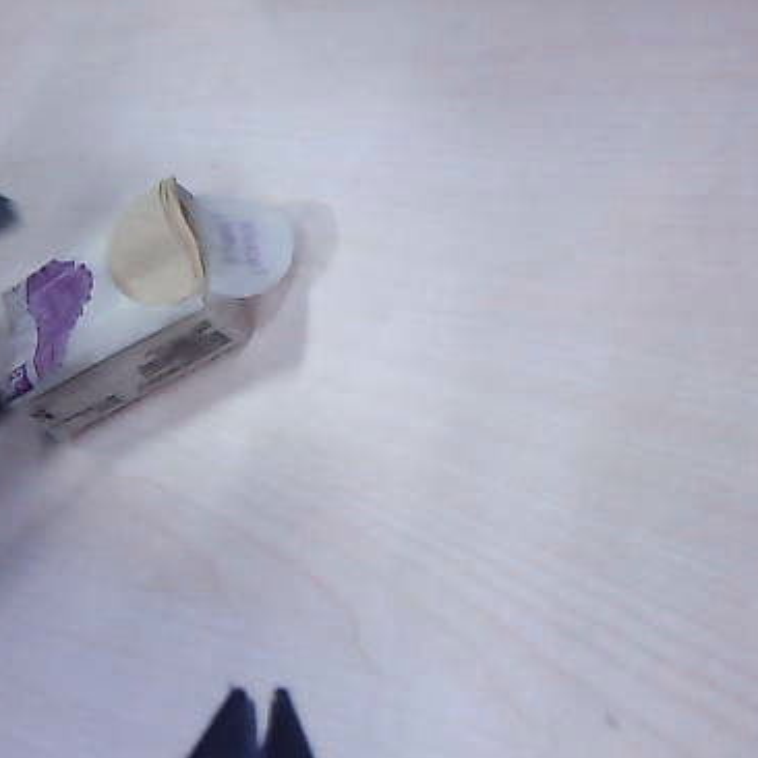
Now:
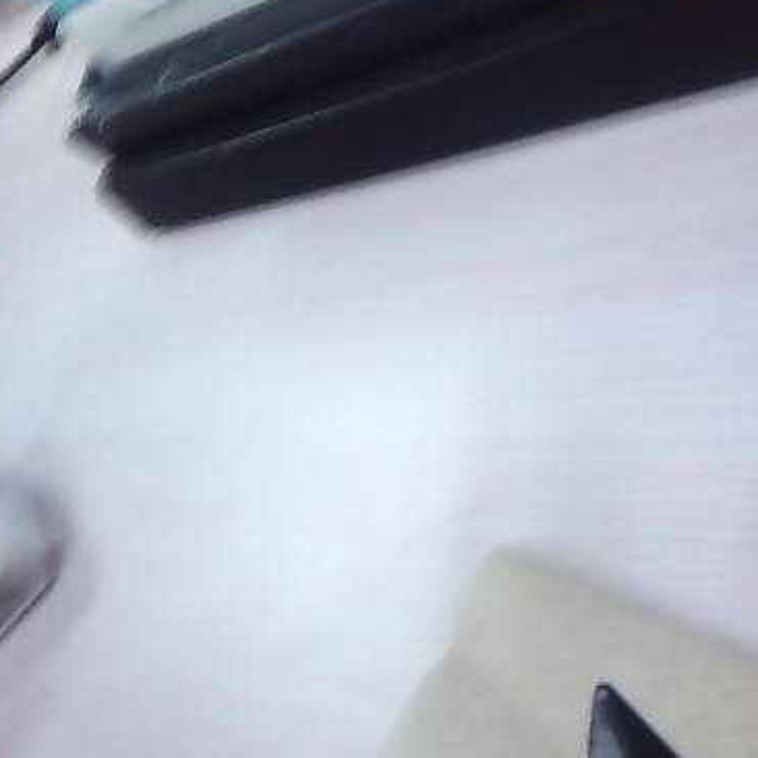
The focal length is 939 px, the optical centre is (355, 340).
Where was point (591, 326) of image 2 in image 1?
[733, 112]
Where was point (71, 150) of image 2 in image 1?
out of view
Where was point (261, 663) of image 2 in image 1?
[390, 360]
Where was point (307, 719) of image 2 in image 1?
[435, 403]
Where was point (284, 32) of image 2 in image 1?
out of view
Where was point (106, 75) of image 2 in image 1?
out of view
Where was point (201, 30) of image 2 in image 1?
out of view
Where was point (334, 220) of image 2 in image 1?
out of view
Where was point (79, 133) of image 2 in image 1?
out of view
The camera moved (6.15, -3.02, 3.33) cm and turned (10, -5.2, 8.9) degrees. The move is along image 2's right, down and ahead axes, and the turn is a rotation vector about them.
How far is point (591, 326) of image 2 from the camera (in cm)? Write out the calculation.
Match in image 1: (733, 112)
Lens distortion: small
Without the rotation = (733, 112) rotated by (-10, 5.2, -8.9) degrees = (793, 212)
Parallax in x = 793 - 591 = 202 px
Pixels from centre = 793 - 355 = 438 px
Depth = (focal length * move right - pixels from centre * move ahead) / parallax = (939 * 6.15 - 438 * 3.33) / 202 = (5774.85 - 1458.54) / 202 = 4316.31 / 202 = 21.4 cm
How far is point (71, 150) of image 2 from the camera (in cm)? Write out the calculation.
Match in image 1: out of view, so can't triangulate
Estimated depth ~ 46.3 cm
